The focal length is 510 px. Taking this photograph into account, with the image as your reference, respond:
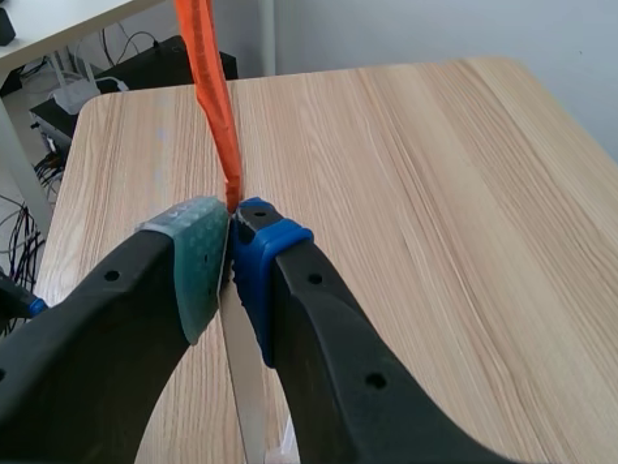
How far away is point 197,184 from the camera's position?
1.785 feet

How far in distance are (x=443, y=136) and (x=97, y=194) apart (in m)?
0.40

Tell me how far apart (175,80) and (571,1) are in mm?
810

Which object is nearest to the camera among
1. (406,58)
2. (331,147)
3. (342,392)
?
(342,392)

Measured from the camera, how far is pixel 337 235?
497mm

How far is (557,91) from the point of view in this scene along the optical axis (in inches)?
35.03

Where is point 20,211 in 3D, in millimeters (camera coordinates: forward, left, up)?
(1347, 792, 55)

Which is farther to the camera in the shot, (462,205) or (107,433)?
(462,205)

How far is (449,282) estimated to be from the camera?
459 mm

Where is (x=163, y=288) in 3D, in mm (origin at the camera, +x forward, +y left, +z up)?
(95, 27, -11)

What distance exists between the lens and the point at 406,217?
513 mm

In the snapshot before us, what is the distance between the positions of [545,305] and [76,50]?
2011mm

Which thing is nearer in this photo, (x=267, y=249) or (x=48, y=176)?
(x=267, y=249)

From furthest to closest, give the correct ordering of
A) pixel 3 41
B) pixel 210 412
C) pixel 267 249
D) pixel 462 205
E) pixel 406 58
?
pixel 406 58
pixel 3 41
pixel 462 205
pixel 210 412
pixel 267 249

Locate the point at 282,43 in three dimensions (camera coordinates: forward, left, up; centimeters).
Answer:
(126.3, 6.7, 47.6)

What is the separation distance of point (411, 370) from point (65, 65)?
83.68 inches

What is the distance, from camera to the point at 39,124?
1.07 metres

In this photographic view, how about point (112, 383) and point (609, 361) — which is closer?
point (112, 383)

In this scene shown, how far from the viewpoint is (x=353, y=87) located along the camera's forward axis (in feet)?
2.19

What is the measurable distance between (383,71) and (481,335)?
16.13 inches

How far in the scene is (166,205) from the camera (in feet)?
1.72

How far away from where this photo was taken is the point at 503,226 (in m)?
0.50

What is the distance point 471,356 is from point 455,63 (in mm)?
453
